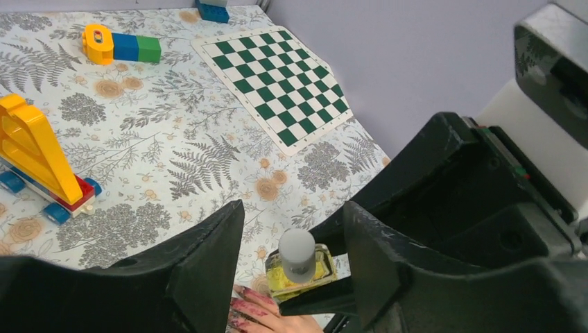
<question>Where in 3D space is the bottle, relative to the camera? Use the camera axes x right, y down, z forward and give the answer in millimetres.</question>
<answer>(2, 41, 127)</answer>
